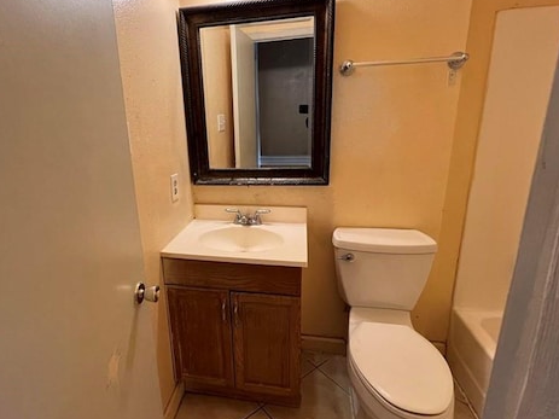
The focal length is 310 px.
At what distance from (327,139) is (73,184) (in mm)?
1244

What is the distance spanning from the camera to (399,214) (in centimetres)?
173

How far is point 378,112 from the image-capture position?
158 cm

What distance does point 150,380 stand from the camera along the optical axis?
985mm

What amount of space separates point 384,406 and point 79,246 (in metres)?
1.13

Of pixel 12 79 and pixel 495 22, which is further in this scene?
pixel 495 22

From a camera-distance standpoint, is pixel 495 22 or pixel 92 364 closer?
pixel 92 364

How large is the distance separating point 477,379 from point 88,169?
194 centimetres

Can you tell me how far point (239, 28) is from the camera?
4.91 ft

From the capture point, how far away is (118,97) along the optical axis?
2.47 ft

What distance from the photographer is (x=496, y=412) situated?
1.38ft

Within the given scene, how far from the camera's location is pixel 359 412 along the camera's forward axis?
4.97ft

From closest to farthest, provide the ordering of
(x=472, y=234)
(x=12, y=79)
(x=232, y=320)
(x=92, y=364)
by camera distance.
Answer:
1. (x=12, y=79)
2. (x=92, y=364)
3. (x=232, y=320)
4. (x=472, y=234)

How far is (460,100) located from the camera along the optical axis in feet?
5.14

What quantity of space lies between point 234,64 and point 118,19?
0.70 meters

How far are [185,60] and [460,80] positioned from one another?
129cm

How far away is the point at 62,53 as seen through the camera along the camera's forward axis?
53cm

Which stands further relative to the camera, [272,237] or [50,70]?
[272,237]

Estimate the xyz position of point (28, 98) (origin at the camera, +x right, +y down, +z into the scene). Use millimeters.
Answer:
(-419, -186, 458)

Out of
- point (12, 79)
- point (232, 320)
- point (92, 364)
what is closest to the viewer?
point (12, 79)

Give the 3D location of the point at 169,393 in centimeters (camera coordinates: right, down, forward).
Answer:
(-53, 87, 147)

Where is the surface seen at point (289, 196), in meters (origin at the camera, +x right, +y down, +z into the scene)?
(0.04, -0.08, 1.71)

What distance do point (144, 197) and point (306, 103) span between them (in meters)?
0.91
